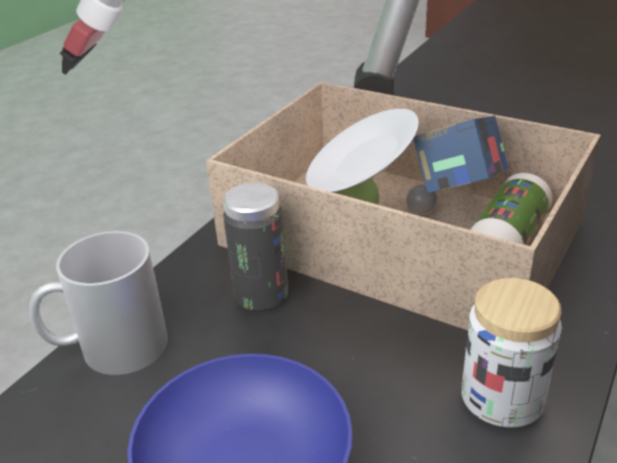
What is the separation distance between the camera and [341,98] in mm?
970

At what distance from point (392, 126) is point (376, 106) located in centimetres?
12.4

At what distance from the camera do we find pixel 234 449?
0.603m

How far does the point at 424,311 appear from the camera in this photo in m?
0.739

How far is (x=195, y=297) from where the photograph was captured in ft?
2.573

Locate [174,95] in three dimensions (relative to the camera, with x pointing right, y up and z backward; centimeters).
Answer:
(-56.2, 56.6, -288.0)

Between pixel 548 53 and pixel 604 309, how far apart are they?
0.771m

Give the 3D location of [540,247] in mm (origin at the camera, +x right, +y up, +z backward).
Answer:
(219, -15, -653)

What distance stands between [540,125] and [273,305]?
15.33 inches

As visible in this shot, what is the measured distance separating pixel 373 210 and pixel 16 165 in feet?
6.738

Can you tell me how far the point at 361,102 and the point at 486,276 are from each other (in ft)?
1.227

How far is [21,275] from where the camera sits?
189.1 centimetres

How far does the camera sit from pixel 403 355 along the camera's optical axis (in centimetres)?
69.4

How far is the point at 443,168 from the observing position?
0.785 metres

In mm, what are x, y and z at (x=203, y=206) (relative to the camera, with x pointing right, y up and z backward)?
(-325, 76, -2143)

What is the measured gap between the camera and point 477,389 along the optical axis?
603 mm

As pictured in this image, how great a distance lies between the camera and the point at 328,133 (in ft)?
3.328

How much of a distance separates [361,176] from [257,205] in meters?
0.156
